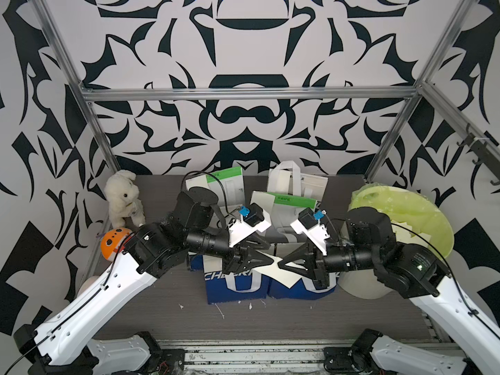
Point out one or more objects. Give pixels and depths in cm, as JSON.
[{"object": "white blue back right bag", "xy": [285, 177], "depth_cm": 89.4}, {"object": "aluminium frame", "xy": [411, 91], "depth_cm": 95.9}, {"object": "white plush rabbit toy", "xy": [123, 193], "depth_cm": 92.9}]
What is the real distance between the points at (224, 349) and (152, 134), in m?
0.860
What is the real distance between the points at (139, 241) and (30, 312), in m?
0.182
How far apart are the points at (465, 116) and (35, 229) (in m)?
1.302
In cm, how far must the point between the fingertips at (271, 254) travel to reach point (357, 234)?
17.8
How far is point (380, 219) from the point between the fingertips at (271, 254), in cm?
22.3
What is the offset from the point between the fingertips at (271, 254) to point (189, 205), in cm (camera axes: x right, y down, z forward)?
-15.4, -10.6, -12.6
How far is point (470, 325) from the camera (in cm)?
39.8
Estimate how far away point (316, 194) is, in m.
0.896
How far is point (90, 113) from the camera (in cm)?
100.7
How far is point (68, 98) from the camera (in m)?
0.913
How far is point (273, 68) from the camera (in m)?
0.914
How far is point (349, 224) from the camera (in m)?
0.475
